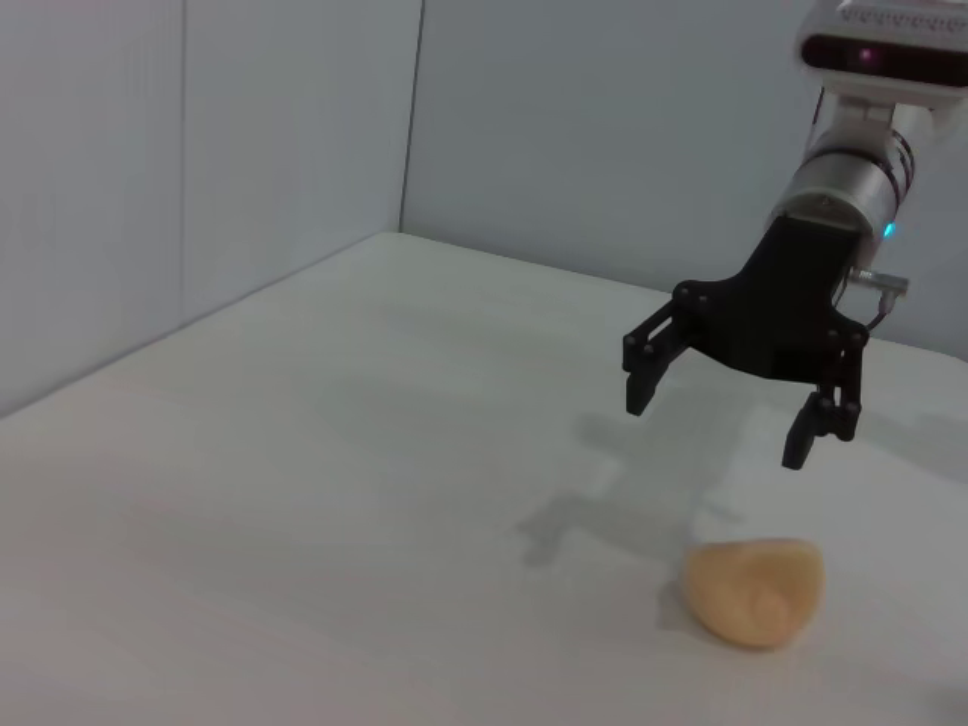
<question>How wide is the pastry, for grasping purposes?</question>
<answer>about 0.065m</answer>
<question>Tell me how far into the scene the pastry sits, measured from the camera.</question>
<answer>about 0.427m</answer>
